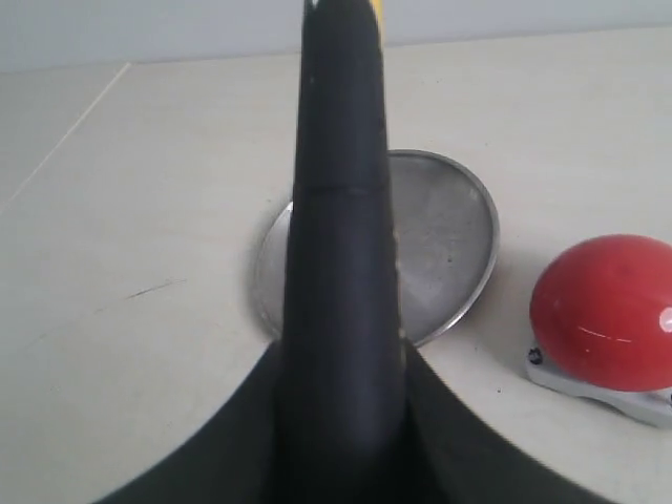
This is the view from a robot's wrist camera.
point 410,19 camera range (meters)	0.56
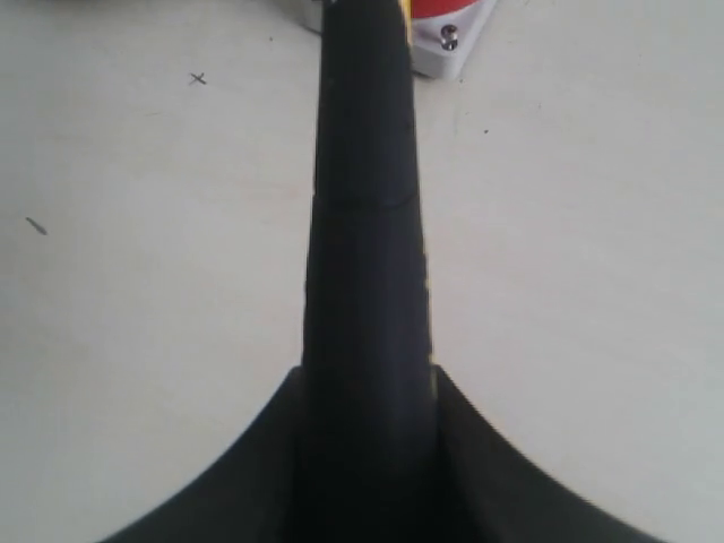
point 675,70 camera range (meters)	0.28
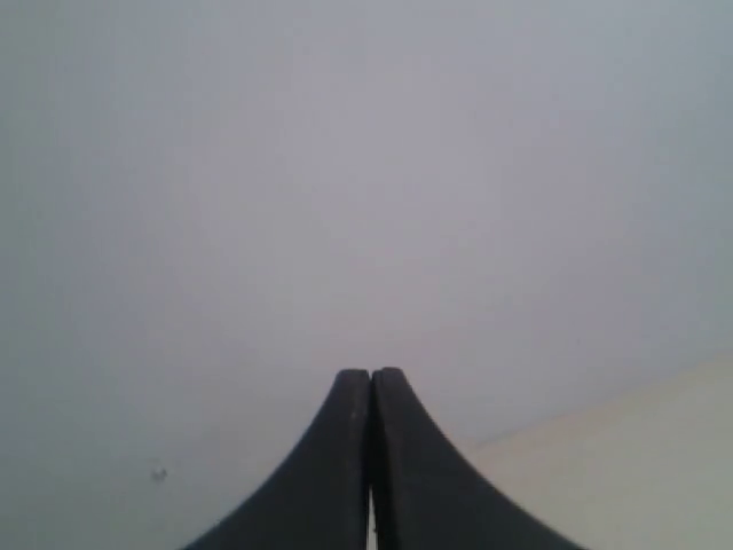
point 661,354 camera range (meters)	0.52
